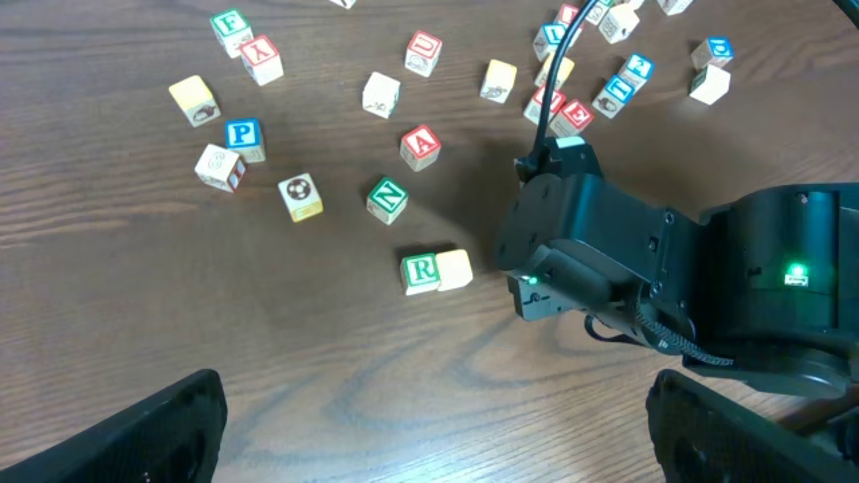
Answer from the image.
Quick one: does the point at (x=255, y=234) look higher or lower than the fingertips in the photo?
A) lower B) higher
B
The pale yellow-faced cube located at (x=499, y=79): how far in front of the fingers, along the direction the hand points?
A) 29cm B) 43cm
B
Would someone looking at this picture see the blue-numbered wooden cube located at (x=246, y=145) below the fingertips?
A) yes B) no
B
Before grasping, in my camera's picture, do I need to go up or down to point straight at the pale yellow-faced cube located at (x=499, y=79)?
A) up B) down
A
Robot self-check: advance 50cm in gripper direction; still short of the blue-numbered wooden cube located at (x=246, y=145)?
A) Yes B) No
B
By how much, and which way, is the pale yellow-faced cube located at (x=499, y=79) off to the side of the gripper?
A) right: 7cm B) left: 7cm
A
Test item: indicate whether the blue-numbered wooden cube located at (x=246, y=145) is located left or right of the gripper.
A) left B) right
A
